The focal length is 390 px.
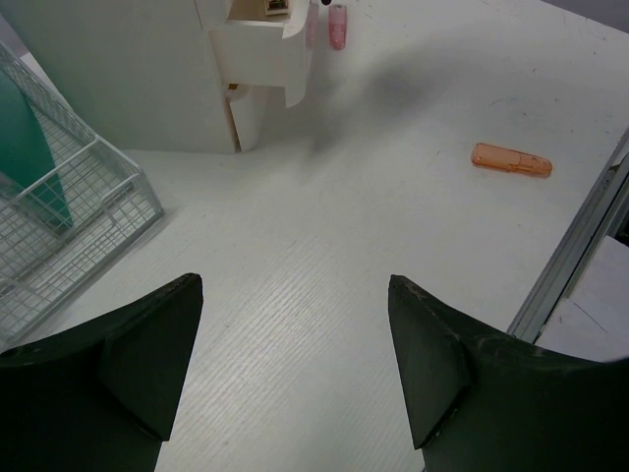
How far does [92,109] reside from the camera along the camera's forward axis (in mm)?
399

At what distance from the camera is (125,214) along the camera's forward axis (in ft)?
1.254

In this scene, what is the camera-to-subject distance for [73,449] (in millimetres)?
72

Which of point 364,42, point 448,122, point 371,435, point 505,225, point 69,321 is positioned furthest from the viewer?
point 364,42

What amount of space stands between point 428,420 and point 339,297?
0.885ft

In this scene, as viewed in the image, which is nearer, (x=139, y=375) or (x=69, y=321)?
(x=139, y=375)

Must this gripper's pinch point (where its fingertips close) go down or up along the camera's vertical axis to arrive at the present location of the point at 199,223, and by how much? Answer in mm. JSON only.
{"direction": "up", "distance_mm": 34}

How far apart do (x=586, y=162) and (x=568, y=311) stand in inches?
7.49

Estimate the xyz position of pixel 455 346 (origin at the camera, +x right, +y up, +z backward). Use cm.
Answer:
(3.1, -2.2, -8.0)

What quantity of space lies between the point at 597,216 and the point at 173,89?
450 mm

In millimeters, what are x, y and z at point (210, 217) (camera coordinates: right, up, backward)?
(-102, 23, -410)

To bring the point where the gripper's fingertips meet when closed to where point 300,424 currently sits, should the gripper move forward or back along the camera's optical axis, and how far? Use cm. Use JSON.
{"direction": "forward", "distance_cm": 16.8}

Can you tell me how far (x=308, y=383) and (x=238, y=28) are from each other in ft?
1.009

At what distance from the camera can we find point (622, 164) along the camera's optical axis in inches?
17.02

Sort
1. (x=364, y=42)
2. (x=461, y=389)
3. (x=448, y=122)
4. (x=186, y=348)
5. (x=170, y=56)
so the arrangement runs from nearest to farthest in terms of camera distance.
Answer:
(x=461, y=389)
(x=186, y=348)
(x=170, y=56)
(x=448, y=122)
(x=364, y=42)

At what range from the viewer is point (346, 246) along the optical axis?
0.392 meters

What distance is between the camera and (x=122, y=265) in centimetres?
38.8

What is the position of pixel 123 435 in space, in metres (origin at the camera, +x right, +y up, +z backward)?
(-0.042, -0.044, -0.087)

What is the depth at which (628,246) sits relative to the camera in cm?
39.0

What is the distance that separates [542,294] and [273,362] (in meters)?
0.260

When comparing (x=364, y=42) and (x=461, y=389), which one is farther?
(x=364, y=42)

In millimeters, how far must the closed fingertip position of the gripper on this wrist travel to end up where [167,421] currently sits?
63

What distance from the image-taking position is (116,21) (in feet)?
1.006

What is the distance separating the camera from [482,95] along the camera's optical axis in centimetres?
48.4

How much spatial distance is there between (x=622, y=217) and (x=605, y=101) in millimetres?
173

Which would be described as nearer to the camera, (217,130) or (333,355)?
(333,355)

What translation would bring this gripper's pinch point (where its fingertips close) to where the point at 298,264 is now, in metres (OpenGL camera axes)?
(-0.003, -0.007, -0.235)
